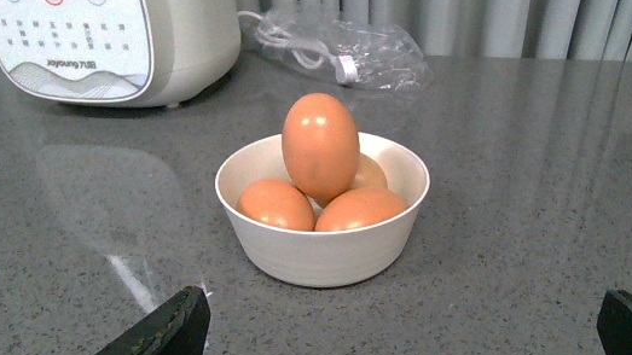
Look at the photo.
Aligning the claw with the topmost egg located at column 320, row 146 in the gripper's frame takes 27 mm to the left and 35 mm down.
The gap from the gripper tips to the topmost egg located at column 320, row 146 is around 162 mm.
